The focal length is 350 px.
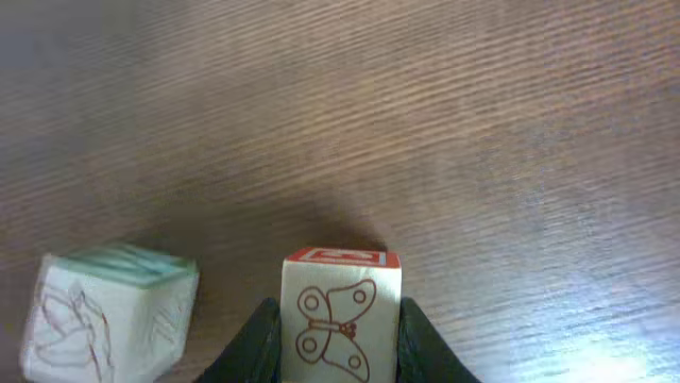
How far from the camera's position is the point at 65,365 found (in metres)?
0.09

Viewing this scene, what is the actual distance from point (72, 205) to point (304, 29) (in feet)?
0.37

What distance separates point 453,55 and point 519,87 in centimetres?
2.6

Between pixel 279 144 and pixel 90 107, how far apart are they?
0.08 m

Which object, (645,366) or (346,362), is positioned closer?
(346,362)

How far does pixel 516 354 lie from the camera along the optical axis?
0.12 metres

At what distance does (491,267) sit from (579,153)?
1.97 inches

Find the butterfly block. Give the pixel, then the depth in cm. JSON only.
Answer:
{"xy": [340, 309], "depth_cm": 8.4}

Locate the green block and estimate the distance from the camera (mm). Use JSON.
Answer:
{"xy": [106, 309], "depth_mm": 94}

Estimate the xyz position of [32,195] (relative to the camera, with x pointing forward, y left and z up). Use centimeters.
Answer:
(13.3, 11.9, -0.2)

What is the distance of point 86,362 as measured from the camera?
0.09m

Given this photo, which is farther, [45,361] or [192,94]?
[192,94]

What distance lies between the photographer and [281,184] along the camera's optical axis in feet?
0.41

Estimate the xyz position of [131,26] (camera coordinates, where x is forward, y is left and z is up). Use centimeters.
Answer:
(13.4, 8.1, 6.4)

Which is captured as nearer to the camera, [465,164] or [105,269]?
[105,269]

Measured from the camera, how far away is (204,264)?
0.415ft

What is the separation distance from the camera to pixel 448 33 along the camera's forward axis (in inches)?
4.90

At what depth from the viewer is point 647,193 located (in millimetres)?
117

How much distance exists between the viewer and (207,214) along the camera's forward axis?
0.13 metres
